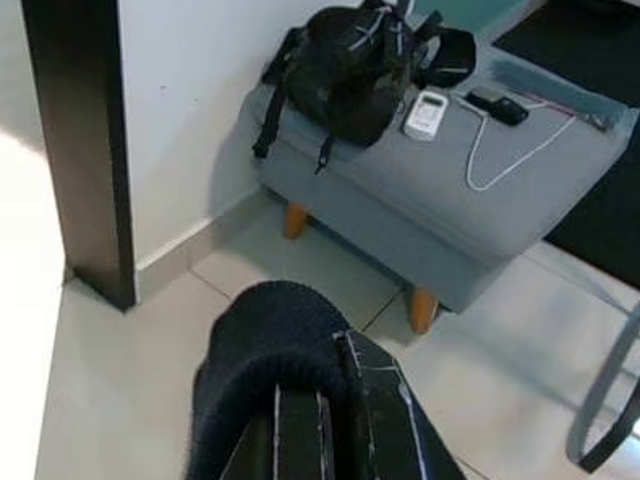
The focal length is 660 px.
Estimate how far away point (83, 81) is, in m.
0.85
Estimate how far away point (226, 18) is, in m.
0.94
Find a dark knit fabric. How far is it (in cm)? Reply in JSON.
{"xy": [273, 338], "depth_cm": 9.5}
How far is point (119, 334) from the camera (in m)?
1.10
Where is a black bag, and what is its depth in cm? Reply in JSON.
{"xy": [345, 68], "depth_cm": 94.6}
